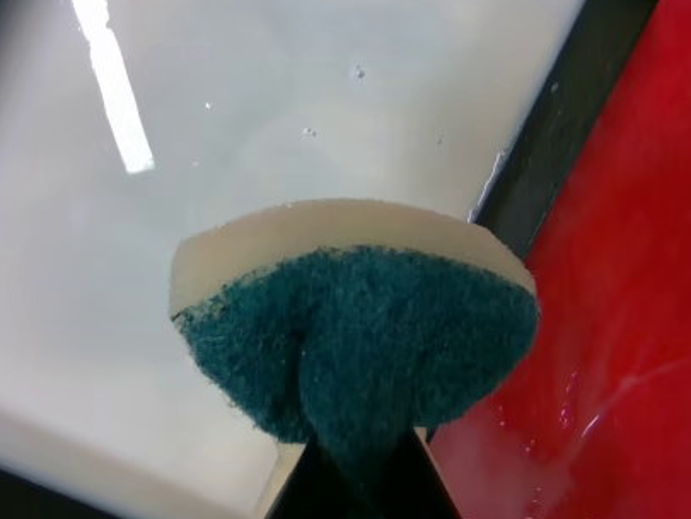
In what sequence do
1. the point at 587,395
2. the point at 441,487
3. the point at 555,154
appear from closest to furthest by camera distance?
1. the point at 441,487
2. the point at 555,154
3. the point at 587,395

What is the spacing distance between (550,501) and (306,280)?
17.9cm

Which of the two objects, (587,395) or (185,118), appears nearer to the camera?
(185,118)

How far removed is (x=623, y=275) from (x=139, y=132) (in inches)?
7.06

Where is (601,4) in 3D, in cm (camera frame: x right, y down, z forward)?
(8.6, -8.6, 18.2)

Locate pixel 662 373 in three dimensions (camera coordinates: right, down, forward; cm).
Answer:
(12.2, 4.4, 20.7)

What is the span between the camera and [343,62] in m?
0.187

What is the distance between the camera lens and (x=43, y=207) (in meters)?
0.185

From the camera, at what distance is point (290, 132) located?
0.188 meters

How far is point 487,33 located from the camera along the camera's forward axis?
7.47 inches

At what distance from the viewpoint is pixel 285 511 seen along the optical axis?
6.6cm

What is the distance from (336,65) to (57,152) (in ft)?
0.316

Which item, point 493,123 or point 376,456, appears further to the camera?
point 493,123

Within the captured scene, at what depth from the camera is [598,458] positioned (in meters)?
0.209

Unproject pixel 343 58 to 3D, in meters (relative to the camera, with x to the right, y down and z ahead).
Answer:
(0.000, -0.068, 0.187)

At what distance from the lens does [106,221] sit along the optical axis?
7.36 inches

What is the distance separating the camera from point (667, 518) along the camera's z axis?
0.698 feet

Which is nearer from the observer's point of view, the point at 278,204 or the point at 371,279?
the point at 371,279

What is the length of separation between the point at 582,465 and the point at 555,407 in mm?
26

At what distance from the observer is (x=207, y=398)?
0.638 ft

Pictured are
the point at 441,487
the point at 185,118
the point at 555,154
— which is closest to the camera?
the point at 441,487

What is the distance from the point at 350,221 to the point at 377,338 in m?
0.019

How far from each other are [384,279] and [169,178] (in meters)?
0.128
